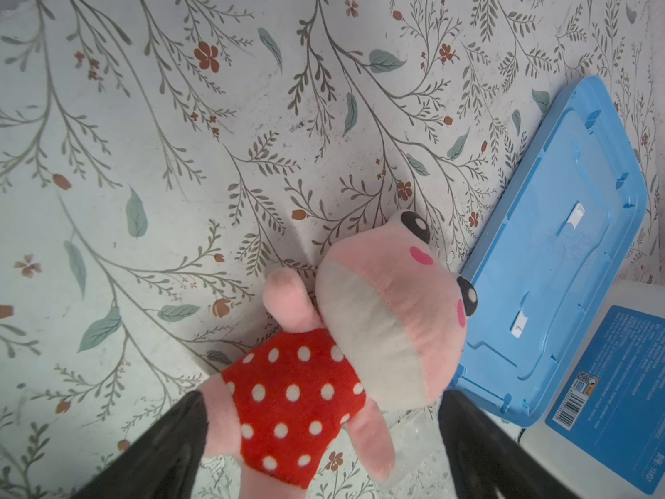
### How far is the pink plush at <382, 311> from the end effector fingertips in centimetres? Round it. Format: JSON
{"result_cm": 7}

